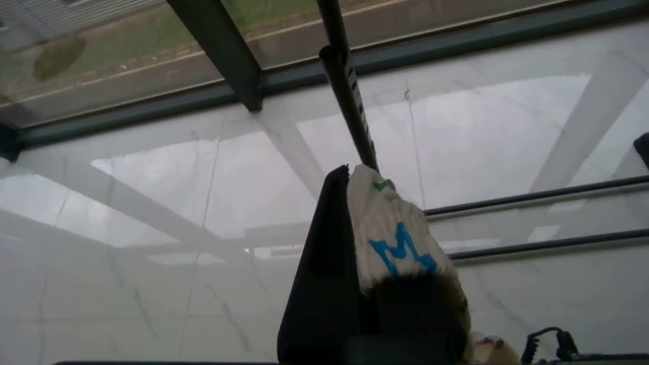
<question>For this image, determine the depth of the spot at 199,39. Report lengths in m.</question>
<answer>1.081 metres or so.</answer>
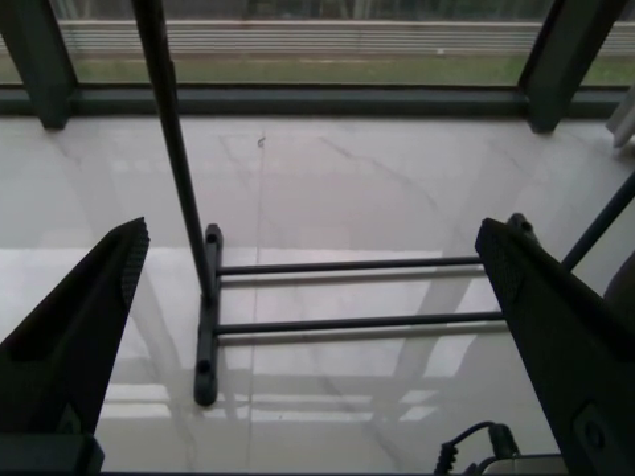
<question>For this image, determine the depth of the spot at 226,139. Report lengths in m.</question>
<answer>1.234 metres or so.</answer>
